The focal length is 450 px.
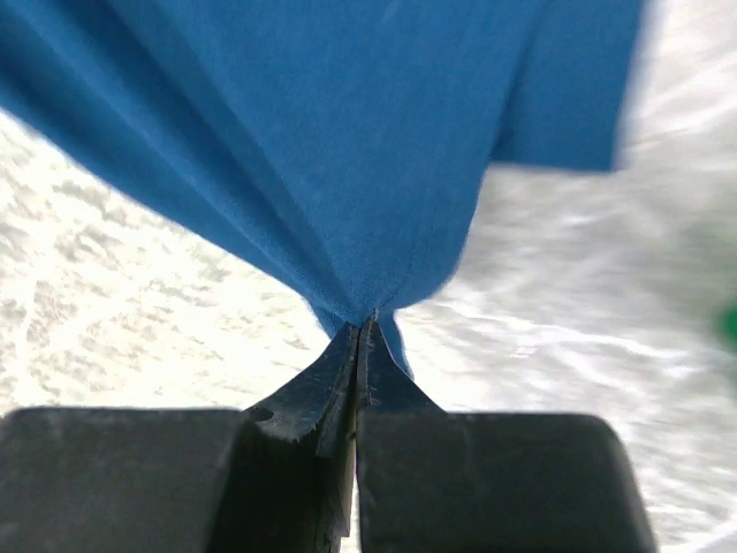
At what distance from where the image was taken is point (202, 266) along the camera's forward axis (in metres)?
0.25

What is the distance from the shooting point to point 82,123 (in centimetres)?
21.2

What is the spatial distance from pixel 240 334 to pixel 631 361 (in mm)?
230

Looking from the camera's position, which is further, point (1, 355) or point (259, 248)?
point (1, 355)

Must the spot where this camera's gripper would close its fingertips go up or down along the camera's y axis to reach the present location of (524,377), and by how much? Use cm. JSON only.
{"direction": "down", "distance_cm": 4.3}

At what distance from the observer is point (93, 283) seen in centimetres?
26.3

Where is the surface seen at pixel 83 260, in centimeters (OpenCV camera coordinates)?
(-16.8, -0.8, 25.6)

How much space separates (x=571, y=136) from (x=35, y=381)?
1.205ft

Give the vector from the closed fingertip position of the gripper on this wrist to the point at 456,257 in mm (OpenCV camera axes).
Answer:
(46, -27, 84)

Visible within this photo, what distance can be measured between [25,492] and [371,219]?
0.664ft

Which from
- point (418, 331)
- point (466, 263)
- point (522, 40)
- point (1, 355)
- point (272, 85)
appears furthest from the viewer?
point (1, 355)

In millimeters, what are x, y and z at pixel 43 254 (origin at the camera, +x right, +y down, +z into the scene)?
(-191, -12, 255)

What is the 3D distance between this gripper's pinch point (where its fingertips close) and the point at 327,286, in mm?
96

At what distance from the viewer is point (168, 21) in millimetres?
190

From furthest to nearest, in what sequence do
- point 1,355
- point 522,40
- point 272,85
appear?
1. point 1,355
2. point 272,85
3. point 522,40

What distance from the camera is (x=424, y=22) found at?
18.1 cm

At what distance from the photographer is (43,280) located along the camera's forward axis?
265 mm

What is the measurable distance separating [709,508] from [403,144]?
336mm

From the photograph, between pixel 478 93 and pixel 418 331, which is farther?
pixel 418 331

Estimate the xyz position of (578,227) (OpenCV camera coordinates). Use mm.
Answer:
(98, -23, 221)

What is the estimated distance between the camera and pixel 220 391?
11.73 inches

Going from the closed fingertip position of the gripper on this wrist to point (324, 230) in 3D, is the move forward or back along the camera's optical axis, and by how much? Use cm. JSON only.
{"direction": "forward", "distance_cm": 8.2}

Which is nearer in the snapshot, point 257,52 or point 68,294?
point 257,52

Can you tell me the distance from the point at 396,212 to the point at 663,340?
0.17 meters

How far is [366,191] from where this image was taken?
0.727 ft

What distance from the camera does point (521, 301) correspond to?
0.801ft

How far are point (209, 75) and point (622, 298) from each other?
0.23 m
